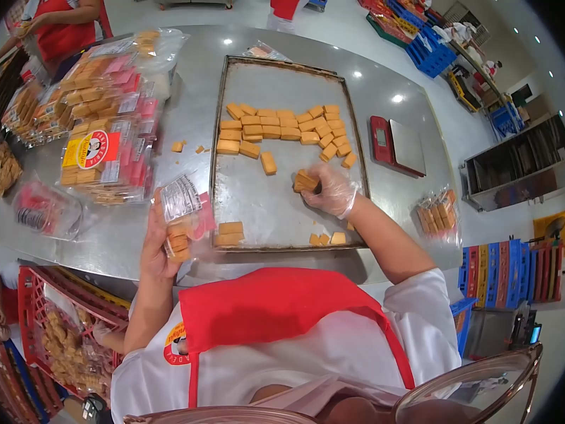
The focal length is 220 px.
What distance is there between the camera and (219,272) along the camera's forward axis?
0.37m

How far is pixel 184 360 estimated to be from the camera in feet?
0.56

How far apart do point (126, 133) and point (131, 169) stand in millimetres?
58

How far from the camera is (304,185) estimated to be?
0.38 meters

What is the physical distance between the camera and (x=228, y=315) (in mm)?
220

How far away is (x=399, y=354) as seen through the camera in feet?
0.55

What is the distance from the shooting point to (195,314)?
21.8 centimetres

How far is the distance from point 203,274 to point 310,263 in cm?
21.1

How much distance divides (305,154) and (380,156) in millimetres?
227

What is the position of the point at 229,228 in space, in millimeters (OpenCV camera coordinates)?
(-87, 27, 350)

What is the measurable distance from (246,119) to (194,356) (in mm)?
390

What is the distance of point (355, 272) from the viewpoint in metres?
0.45

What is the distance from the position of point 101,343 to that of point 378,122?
4.045ft

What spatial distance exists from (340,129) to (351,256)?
0.28 meters

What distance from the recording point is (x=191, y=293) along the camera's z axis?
24.7cm

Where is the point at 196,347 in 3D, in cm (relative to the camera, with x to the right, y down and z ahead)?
(-8.9, 14.3, 18.3)

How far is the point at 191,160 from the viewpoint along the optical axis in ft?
1.33

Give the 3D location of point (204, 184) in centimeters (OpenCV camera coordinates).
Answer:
(-15.7, -5.6, 41.4)

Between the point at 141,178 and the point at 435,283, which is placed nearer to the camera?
the point at 435,283
